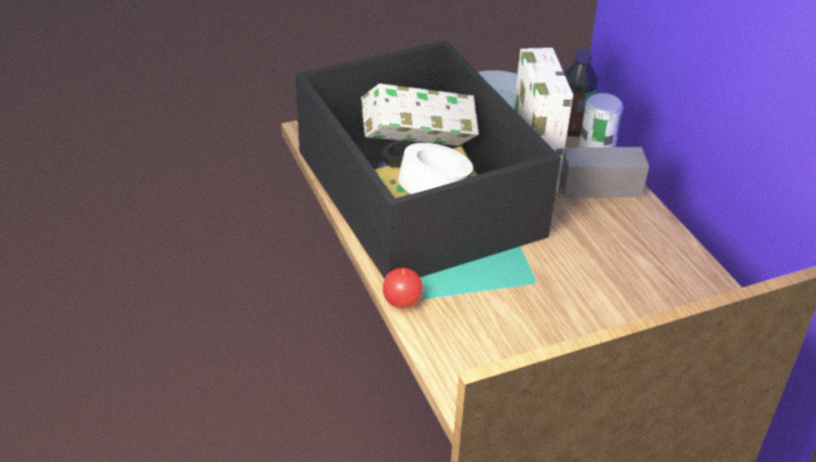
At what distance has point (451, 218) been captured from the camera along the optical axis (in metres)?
1.621

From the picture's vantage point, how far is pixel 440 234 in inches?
64.22

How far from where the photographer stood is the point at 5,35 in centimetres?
393.8

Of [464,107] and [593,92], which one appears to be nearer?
[464,107]

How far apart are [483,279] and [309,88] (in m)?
0.451

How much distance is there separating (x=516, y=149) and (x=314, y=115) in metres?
0.352

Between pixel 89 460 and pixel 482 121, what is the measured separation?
1.313 m

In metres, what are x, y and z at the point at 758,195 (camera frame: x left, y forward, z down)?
(-0.609, 1.790, -0.061)

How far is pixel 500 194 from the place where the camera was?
163.8cm

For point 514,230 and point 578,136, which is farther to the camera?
point 578,136

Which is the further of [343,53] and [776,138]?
[343,53]

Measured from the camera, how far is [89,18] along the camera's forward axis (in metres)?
4.051

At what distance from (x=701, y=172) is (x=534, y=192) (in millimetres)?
435

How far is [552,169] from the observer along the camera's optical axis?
5.436 feet

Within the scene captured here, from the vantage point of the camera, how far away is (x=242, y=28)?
13.210ft

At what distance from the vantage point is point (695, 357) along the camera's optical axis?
1489 millimetres

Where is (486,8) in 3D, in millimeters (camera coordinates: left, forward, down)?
(-320, 4205, -909)
